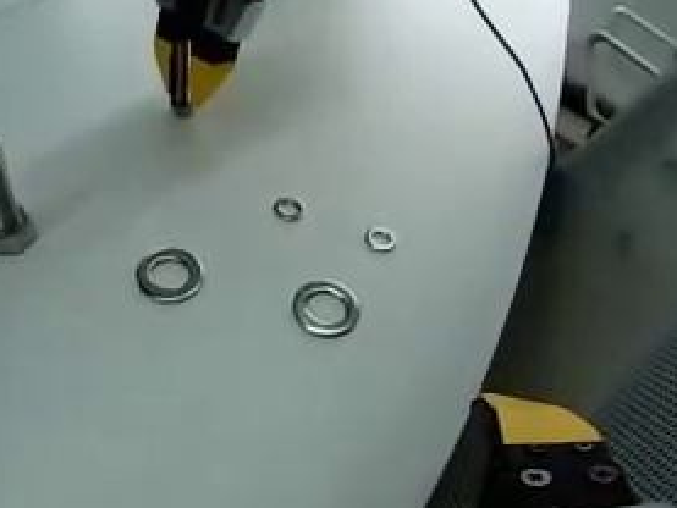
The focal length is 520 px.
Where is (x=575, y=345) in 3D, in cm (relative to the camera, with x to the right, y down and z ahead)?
(14.4, 5.7, 28.5)

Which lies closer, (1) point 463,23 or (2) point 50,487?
(2) point 50,487

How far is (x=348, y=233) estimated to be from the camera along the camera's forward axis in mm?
314

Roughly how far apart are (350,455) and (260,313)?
8.6 centimetres

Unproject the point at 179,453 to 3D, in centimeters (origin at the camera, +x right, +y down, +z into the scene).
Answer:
(-6.2, 8.6, 20.1)

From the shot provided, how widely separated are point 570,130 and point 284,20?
1.263 meters

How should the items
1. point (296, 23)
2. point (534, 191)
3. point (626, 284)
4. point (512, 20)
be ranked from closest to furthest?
point (626, 284) → point (534, 191) → point (296, 23) → point (512, 20)

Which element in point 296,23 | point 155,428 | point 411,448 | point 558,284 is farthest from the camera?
point 296,23

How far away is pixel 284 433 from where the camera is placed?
220 mm

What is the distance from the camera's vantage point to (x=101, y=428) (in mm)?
197

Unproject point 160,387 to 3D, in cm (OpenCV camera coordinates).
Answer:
(-7.7, 6.2, 21.9)

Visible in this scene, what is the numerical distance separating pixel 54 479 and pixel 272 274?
0.154m

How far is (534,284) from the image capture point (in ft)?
1.115

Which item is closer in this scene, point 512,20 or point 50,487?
point 50,487

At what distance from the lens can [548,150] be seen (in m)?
0.445

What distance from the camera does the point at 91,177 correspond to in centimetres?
29.6

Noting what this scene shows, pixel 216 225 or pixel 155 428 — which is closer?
pixel 155 428

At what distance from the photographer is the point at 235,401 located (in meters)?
0.224

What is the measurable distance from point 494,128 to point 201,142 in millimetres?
262

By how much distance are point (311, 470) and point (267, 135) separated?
0.239 m

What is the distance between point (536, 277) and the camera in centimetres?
34.5

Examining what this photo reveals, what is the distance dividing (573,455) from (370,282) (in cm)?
20.2

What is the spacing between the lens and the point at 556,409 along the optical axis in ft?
0.368
